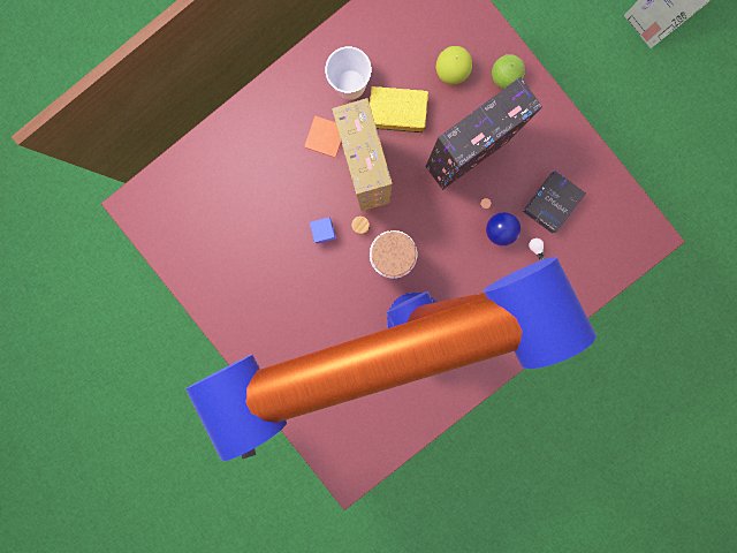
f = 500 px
How far into the scene is the box at [481, 133], counting from the camera? Round it. Reply in plain English.
That's 80 cm.
How far into the scene is the cube at [323, 230], counting from the camera? Round it. Reply in plain English.
That's 99 cm.
How far into the scene is the spot at pixel [36, 507], counting from the camera? Round it. Reply in plain English.
That's 191 cm.
How far into the scene is the ball at [503, 228], counting from the camera? Round it. Reply in plain English.
That's 95 cm.
